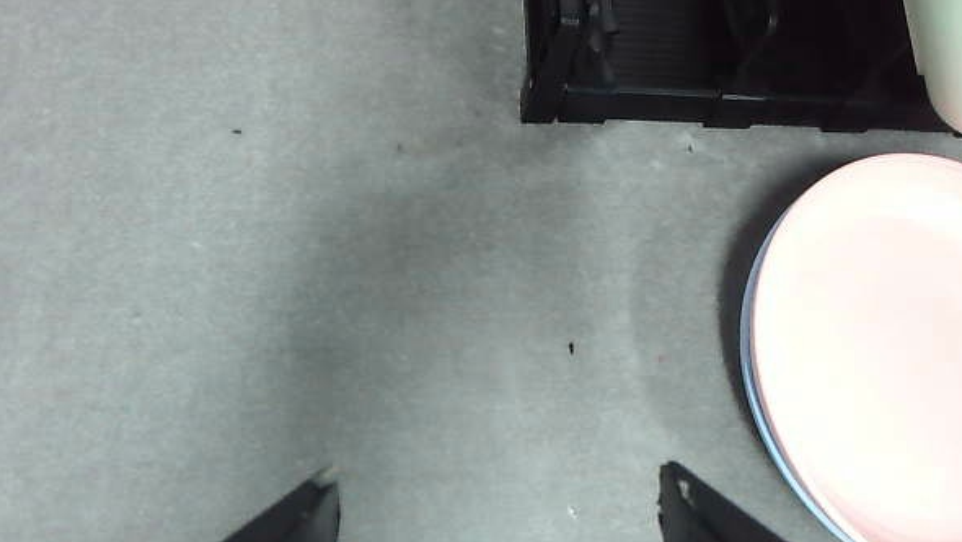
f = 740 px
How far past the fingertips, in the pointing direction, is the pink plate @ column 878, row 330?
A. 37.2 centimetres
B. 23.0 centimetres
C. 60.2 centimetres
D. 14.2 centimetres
B.
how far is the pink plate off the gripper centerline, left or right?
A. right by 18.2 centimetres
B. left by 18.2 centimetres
A.
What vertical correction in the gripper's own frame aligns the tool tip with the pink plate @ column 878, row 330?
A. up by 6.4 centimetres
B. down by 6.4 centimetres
B.
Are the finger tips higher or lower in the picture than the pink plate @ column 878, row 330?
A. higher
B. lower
B.
